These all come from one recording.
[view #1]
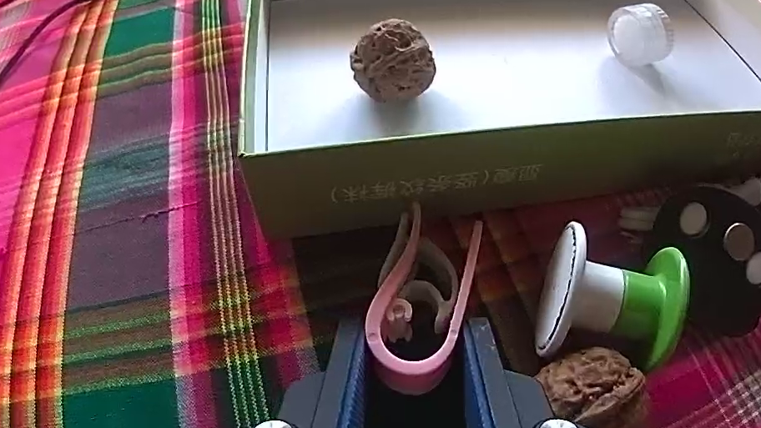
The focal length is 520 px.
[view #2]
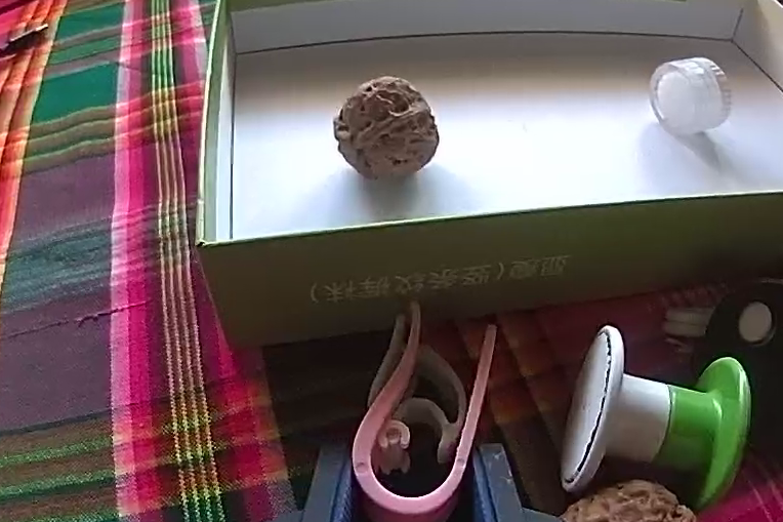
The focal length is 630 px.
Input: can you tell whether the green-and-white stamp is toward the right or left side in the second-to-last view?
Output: Right.
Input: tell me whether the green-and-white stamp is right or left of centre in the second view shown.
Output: Right.
